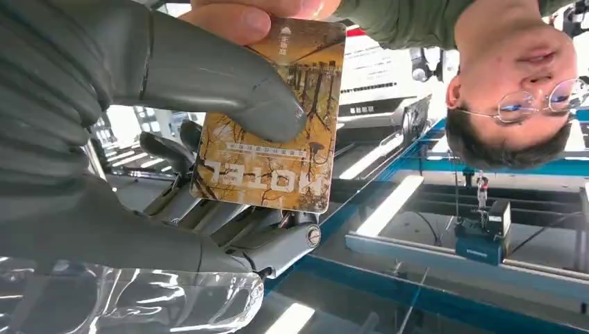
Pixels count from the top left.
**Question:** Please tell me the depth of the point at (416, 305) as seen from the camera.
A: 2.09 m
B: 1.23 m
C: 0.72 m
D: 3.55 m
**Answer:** A

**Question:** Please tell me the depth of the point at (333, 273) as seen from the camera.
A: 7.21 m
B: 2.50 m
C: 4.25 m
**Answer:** B

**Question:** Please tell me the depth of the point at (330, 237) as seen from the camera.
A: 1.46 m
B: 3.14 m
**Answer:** B

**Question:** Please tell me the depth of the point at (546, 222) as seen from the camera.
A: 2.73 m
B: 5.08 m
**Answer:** A

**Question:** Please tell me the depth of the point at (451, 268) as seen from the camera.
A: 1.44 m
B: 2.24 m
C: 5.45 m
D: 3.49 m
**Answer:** B

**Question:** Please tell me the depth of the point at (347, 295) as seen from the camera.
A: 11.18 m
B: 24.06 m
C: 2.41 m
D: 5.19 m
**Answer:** C

